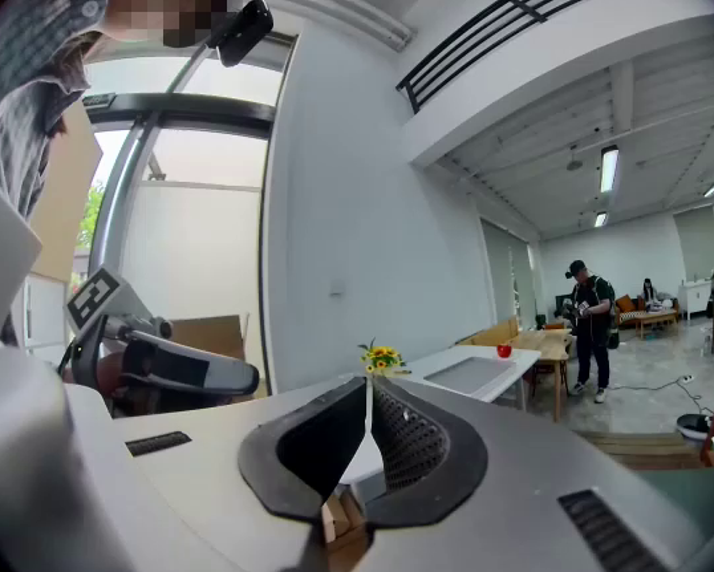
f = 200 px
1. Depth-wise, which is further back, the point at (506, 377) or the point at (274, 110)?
point at (274, 110)
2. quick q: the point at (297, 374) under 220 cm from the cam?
yes
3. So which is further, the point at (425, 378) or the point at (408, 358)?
point at (408, 358)
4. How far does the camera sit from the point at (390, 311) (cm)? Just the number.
127.3
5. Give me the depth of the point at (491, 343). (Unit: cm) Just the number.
185.9
